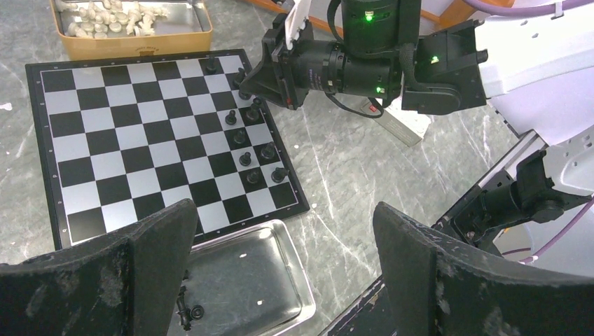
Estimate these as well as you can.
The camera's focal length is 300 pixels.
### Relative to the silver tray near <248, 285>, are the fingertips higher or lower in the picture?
higher

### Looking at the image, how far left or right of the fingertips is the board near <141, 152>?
left: 18.6 cm

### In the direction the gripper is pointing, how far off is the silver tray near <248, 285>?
about 4.0 cm

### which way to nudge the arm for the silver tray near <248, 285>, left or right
left

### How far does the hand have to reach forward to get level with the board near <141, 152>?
about 16.7 cm

